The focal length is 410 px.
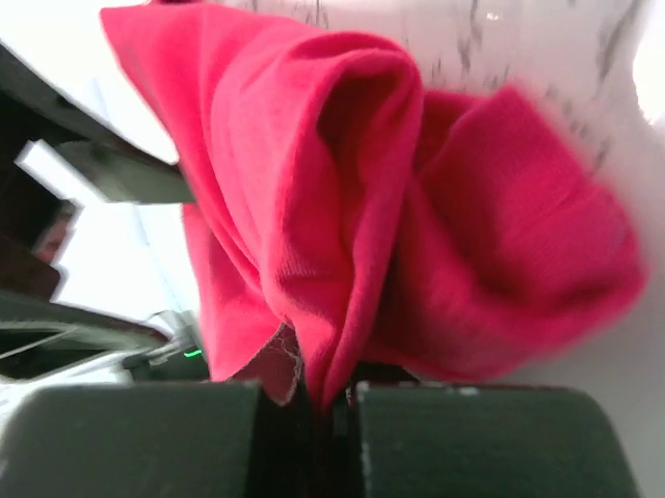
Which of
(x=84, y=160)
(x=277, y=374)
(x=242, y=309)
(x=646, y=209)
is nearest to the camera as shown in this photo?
(x=646, y=209)

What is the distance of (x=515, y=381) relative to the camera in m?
0.093

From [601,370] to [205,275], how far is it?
165 millimetres

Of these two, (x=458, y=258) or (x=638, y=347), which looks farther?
(x=458, y=258)

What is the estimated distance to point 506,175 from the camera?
0.080m

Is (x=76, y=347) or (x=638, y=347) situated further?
(x=76, y=347)

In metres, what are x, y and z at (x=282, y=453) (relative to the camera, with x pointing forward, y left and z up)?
(0.052, 0.006, -0.026)

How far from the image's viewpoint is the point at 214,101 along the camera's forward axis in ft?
0.409

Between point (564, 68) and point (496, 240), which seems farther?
point (496, 240)

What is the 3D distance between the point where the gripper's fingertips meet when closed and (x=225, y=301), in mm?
55

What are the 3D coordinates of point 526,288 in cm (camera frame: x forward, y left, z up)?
(8.3, -4.0, -0.8)

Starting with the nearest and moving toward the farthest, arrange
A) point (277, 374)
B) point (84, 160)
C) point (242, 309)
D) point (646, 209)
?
point (646, 209), point (277, 374), point (242, 309), point (84, 160)

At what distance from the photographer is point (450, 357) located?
0.316ft

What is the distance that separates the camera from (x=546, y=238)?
76 millimetres

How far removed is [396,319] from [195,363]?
626mm

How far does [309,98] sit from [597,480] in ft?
0.245

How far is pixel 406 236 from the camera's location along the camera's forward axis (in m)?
0.095

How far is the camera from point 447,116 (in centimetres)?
8.7

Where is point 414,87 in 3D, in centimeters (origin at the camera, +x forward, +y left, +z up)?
(8.3, -1.7, 3.3)

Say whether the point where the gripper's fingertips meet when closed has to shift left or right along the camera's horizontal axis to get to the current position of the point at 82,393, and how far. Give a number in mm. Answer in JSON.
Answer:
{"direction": "left", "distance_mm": 19}

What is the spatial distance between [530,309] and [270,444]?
6.3 centimetres

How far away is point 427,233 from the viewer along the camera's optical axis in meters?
0.094

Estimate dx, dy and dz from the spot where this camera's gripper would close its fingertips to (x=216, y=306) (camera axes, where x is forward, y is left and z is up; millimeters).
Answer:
(34, 49, -5)

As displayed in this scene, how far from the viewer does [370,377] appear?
0.079 meters

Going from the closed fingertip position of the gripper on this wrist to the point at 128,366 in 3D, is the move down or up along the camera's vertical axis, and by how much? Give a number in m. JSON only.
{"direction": "down", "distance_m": 0.161}

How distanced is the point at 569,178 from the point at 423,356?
0.053m
